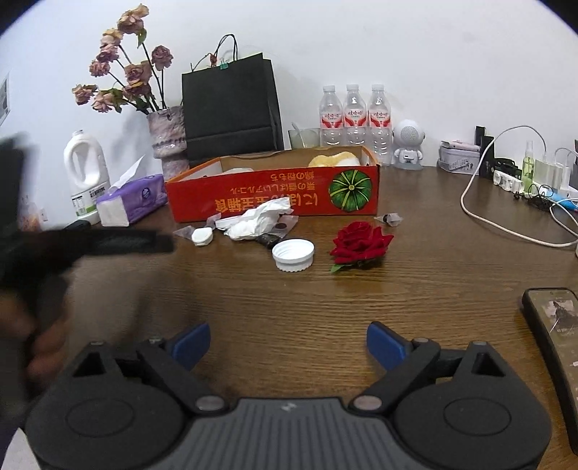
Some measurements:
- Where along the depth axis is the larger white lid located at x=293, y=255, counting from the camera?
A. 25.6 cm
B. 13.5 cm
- A
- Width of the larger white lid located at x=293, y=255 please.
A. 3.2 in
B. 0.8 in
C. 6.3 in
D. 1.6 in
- D
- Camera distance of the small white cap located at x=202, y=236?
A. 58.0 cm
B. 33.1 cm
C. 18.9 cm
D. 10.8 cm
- B
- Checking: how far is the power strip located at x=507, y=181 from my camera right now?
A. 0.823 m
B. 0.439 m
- B
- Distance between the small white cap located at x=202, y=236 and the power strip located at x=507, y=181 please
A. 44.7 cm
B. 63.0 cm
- B
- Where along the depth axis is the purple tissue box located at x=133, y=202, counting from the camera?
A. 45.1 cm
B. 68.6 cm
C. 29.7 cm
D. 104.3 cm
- A
